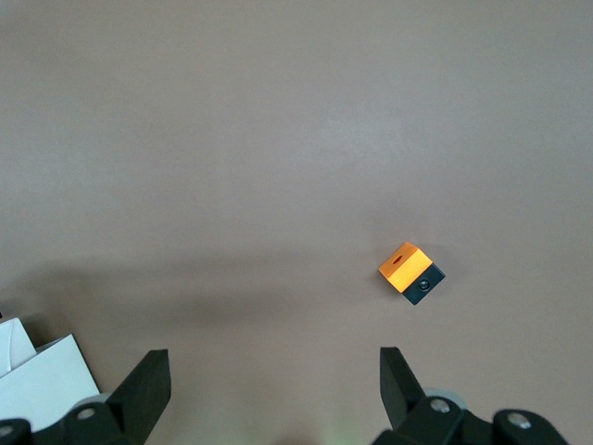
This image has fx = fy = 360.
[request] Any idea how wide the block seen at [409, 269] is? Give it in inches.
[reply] 3.4
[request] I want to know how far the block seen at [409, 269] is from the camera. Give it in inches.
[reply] 22.6
